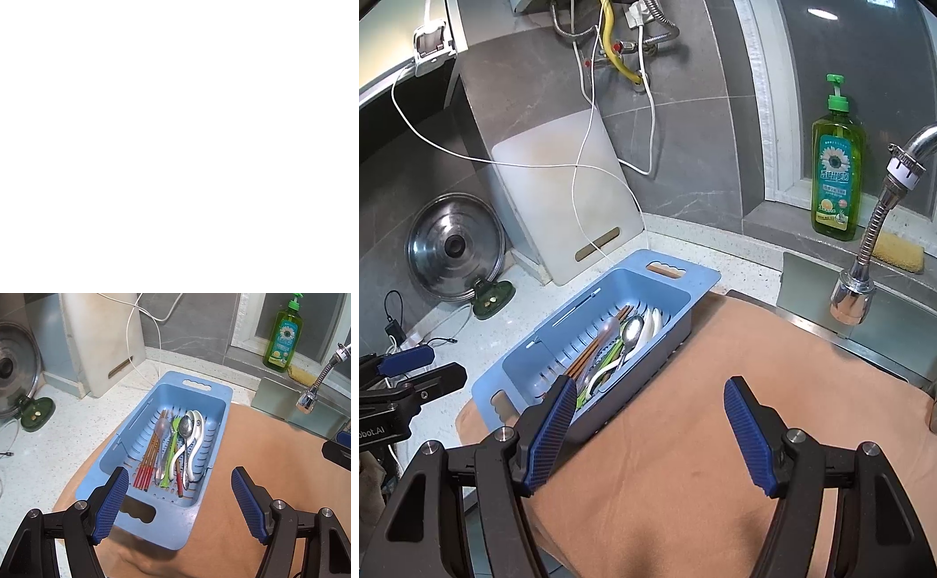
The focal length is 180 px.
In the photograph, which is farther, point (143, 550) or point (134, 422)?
point (134, 422)

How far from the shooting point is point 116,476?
10.1 cm

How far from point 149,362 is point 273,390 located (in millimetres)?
448

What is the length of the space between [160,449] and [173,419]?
9.4 centimetres

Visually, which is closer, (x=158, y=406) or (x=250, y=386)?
(x=158, y=406)

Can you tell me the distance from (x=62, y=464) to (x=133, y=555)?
0.811ft

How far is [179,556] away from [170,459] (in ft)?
0.63

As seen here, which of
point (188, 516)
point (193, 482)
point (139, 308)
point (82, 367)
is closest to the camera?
point (188, 516)

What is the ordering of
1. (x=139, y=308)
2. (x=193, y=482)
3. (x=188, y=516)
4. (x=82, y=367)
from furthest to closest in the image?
(x=139, y=308) > (x=82, y=367) > (x=193, y=482) > (x=188, y=516)

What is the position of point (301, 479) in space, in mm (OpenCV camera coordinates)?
(280, 104, 316)

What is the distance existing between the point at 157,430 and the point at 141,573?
299 millimetres

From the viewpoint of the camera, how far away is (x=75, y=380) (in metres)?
0.45

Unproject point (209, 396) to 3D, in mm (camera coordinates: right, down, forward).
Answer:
(80, -89, 396)

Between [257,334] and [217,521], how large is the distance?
2.002 feet

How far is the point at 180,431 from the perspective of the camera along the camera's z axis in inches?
15.23

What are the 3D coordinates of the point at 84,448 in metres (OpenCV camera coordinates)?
(-0.212, 0.032, 0.377)

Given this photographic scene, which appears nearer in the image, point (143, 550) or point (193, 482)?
point (143, 550)

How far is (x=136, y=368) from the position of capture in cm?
58.7

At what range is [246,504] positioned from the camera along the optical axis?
87mm

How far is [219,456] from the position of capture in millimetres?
361

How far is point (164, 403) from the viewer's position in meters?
0.45

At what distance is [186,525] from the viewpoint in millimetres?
222

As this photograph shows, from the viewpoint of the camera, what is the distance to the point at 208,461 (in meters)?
0.29
